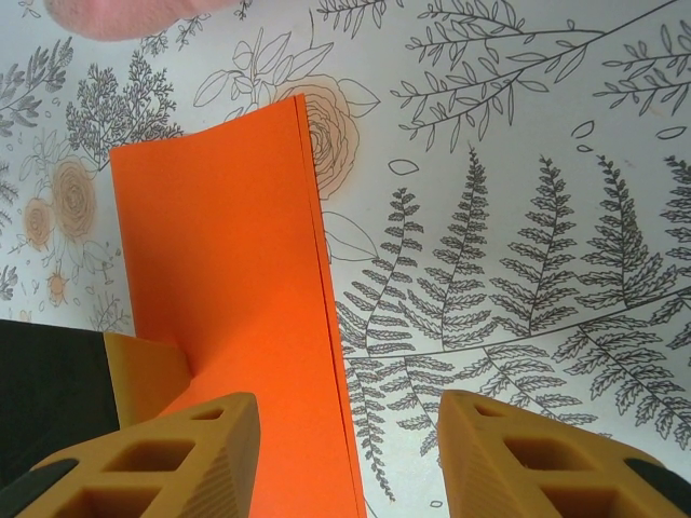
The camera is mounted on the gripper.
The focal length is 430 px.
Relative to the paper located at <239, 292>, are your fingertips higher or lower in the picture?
Lower.

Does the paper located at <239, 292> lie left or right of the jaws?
Left.

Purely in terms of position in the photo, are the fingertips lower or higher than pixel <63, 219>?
Lower.

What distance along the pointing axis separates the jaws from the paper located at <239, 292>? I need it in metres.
0.07 metres.

